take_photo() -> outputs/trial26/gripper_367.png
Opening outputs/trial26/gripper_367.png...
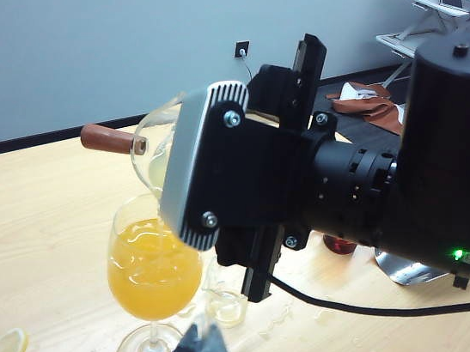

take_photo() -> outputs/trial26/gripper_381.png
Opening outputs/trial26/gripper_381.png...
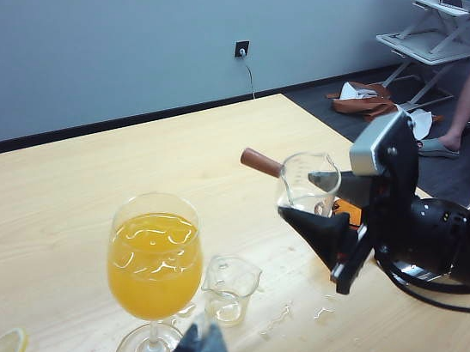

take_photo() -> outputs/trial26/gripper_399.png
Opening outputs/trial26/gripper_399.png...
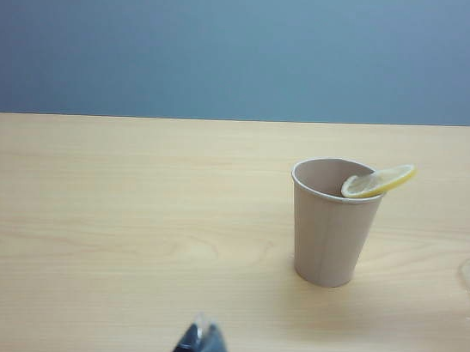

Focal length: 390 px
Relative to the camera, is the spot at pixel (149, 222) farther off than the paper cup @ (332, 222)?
yes
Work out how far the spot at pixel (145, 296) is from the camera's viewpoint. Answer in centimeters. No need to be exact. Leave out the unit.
32
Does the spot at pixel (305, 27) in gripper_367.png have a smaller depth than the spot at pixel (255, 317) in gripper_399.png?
no
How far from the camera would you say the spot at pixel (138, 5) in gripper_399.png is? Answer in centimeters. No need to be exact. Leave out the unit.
65
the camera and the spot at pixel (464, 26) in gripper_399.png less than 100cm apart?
yes
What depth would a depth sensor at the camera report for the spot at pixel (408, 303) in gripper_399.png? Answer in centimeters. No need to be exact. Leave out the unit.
32
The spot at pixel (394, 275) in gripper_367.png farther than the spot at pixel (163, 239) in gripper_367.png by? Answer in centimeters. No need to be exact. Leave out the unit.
24
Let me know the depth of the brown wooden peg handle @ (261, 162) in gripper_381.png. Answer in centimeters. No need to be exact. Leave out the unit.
40
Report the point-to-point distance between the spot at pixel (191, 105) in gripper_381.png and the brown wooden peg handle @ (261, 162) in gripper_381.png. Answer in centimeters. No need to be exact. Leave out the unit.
204
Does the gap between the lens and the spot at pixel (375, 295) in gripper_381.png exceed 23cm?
yes
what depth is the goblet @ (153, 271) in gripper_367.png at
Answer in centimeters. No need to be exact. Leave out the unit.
29
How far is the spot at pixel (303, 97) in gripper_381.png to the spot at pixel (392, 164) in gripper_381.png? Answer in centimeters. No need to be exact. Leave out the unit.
265
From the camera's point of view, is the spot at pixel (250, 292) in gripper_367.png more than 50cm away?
no
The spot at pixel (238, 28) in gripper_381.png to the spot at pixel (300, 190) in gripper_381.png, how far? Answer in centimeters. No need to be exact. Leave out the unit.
208
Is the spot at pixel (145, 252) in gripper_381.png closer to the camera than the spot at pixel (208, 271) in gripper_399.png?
yes
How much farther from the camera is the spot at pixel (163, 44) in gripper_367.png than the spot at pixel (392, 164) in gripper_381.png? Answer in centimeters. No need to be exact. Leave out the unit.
175
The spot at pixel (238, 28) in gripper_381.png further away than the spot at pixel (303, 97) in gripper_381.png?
no
